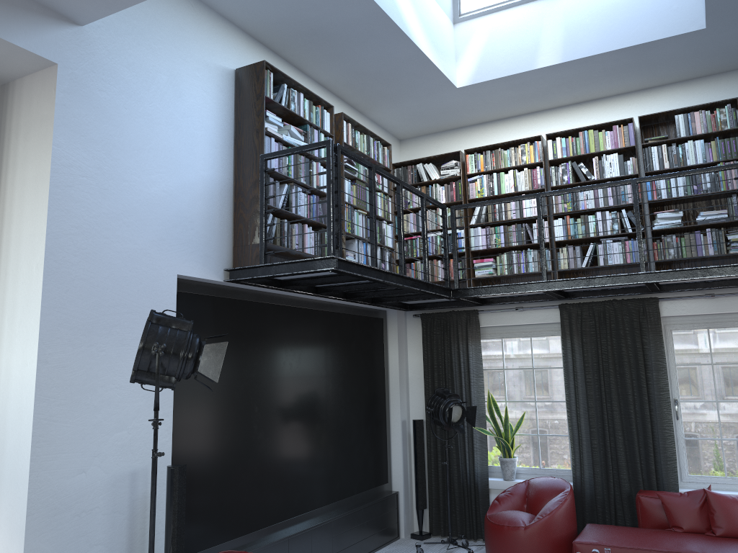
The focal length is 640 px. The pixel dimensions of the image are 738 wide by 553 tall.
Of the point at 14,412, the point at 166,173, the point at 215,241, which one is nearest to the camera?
the point at 14,412

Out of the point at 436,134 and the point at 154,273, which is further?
the point at 436,134

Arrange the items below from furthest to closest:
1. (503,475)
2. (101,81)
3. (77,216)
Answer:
(503,475) > (101,81) > (77,216)

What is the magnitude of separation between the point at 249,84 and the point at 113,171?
1486 mm

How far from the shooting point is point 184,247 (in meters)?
4.38

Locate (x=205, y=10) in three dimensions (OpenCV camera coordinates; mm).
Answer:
(-1241, -1830, 4856)

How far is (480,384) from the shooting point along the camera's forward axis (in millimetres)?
6818

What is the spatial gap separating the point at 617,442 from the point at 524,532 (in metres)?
1.30

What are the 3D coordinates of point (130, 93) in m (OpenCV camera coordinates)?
(-1.53, -1.01, 4.10)

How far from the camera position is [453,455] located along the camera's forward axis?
679 cm

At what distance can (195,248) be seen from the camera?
4.48 metres

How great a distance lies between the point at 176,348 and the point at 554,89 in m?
4.86

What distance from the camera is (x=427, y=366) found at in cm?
713

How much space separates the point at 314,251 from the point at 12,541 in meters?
2.92

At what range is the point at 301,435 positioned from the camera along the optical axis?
554cm

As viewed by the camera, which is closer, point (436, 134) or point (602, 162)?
point (602, 162)

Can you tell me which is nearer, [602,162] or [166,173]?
[166,173]

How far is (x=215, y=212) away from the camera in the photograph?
15.4 ft

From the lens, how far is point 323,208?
5610 millimetres

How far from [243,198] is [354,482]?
312 centimetres

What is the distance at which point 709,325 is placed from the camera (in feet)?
19.9

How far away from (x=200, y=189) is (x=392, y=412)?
3.64m

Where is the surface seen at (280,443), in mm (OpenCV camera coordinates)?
(-729, 1594, 5271)
